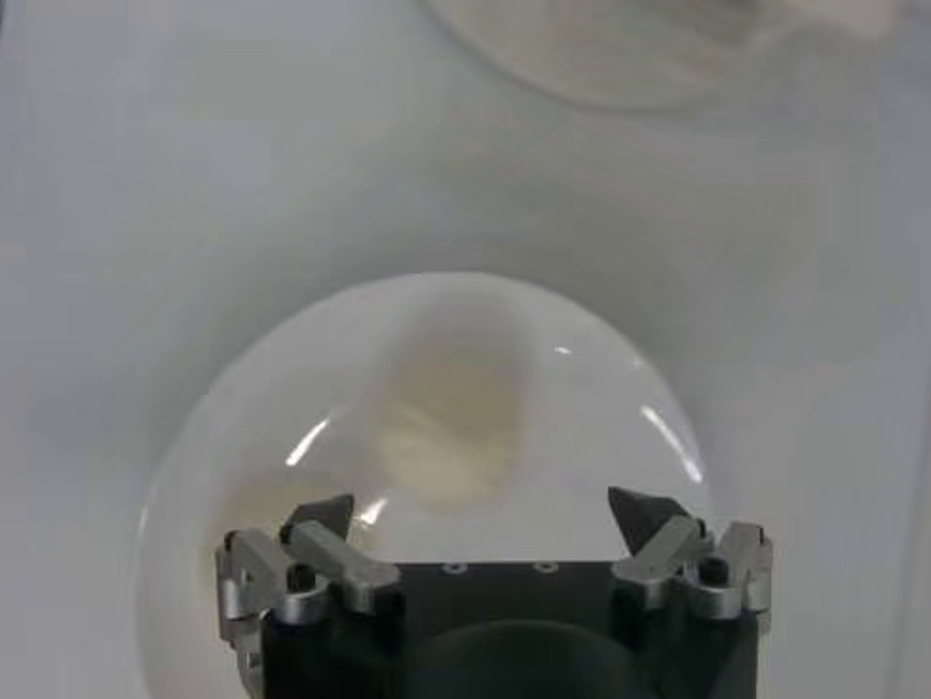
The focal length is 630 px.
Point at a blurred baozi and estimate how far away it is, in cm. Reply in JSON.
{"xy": [449, 435], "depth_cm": 34.2}
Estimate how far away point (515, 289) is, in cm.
32.7
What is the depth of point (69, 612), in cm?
30.2
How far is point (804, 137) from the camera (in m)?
0.400
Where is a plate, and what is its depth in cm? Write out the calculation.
Position in the image: (263, 418)
Endpoints: (139, 546), (649, 365)
Span in the image = √((649 - 139)² + (546 - 365)²) = 541 px
Physical span ≈ 27.5 cm
Distance = focal length × physical span / span in the image = 630 × 27.5 / 541 = 32.0 cm
